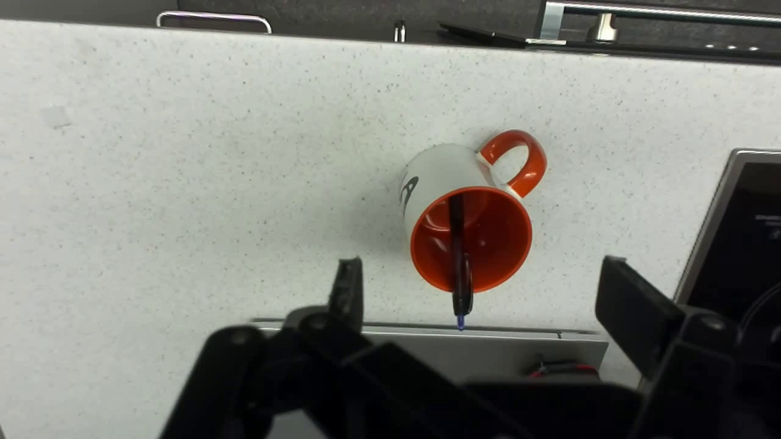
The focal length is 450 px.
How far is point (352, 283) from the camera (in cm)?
13.9
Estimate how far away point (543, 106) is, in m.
0.362
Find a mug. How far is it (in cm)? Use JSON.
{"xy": [448, 171], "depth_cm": 31.6}
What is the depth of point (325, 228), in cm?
39.8
